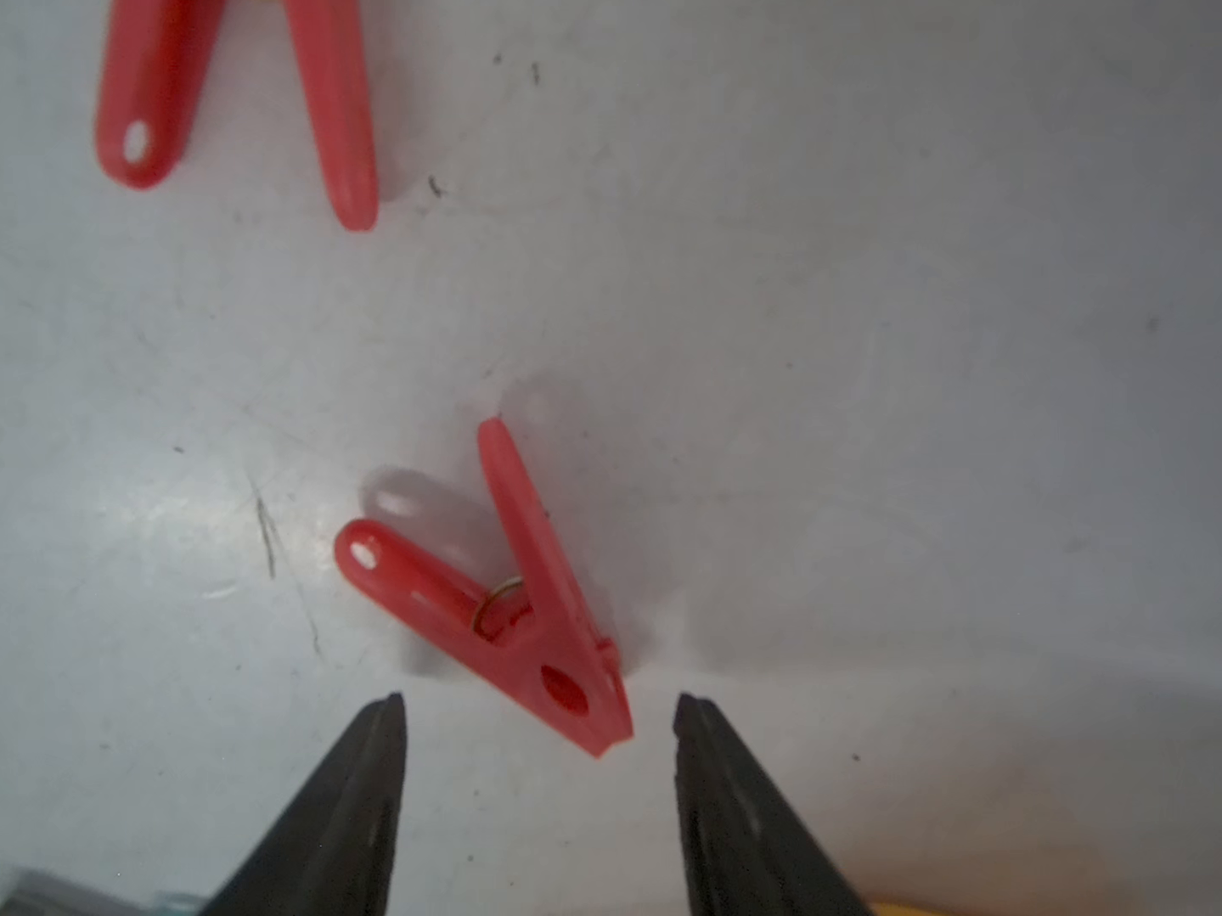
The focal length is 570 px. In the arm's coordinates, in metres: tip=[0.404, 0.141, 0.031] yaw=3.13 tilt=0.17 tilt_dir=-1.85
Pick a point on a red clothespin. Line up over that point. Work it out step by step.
Red clothespin: at (519, 631)
Spot straight below the gripper: (546, 719)
Gap right in the picture ~ -0.005 m
Gap up in the picture ~ 0.016 m
Picture right, in the arm's axes = (cos(yaw), sin(yaw)) = (cos(3.13), sin(3.13)) = (-1.000, 0.012)
Picture up, in the arm's axes = (-sin(yaw), cos(yaw)) = (-0.012, -1.000)
Move = gap right * picture right + gap up * picture up = -0.005 * (-1.000, 0.012) + 0.016 * (-0.012, -1.000) = (0.005, -0.016) m
Target = tip + move = (0.404, 0.141) + (0.005, -0.016) = (0.409, 0.125) m
Distance to move = sqrt(0.005**2 + (-0.016)**2) = 0.017 m
Already lined up (within 0.02 m)? 0.017 < 0.02, so yes
